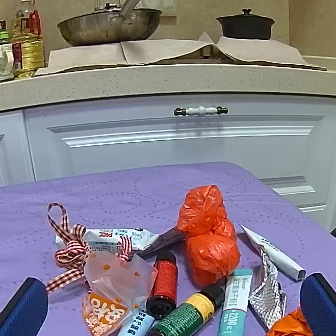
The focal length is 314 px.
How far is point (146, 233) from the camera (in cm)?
30.8
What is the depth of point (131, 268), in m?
0.22
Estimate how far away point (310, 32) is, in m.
0.99
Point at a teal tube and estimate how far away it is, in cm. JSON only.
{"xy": [233, 308], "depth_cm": 22.8}
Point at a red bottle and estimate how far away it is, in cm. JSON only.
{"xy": [163, 282], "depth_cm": 24.1}
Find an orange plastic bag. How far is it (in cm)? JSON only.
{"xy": [209, 239], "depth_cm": 26.0}
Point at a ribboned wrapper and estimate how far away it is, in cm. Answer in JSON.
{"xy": [112, 290], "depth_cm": 21.3}
